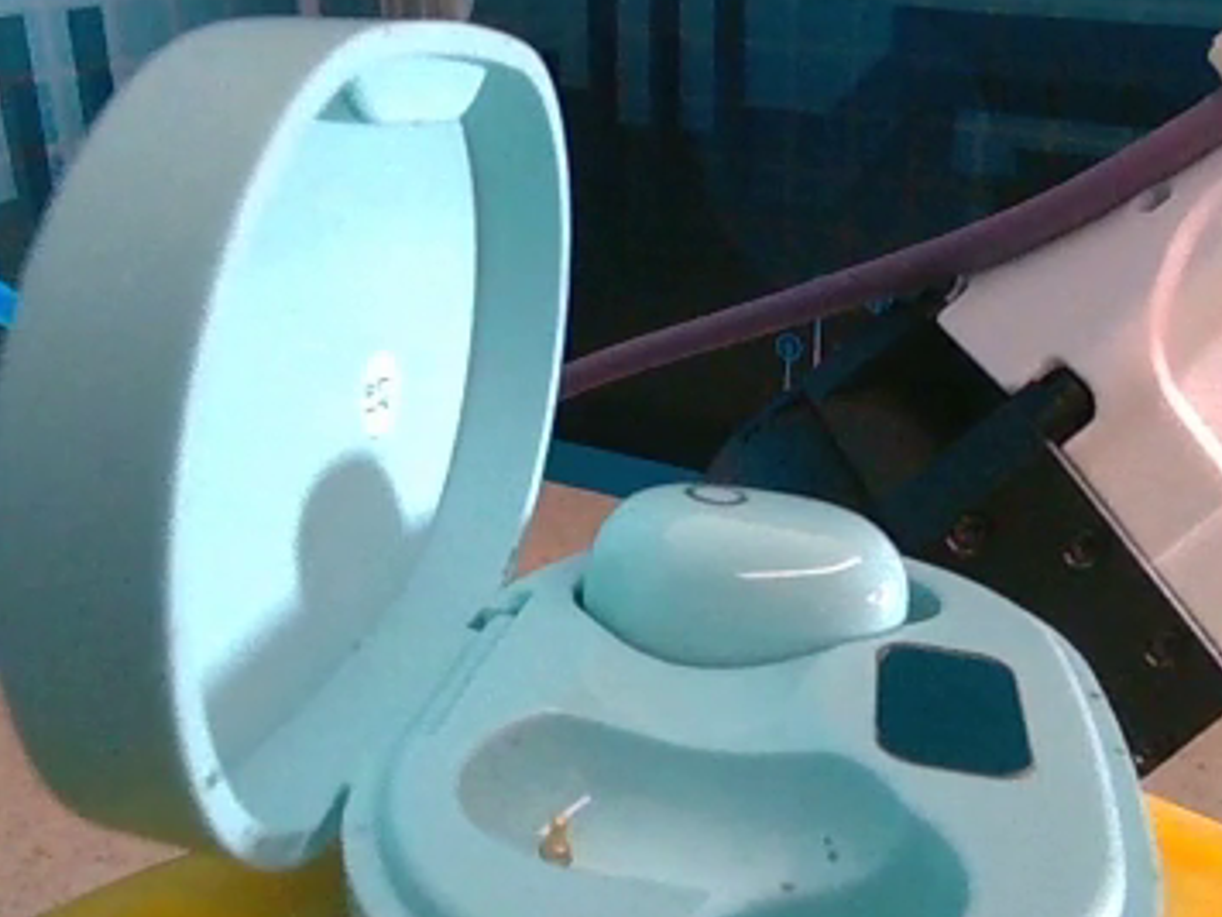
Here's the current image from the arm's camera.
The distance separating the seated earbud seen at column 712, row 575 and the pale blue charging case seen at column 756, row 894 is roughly 0.9 inches.
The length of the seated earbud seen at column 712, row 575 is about 0.9 inches.
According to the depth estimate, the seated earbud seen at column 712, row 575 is 3.5 inches from the camera.
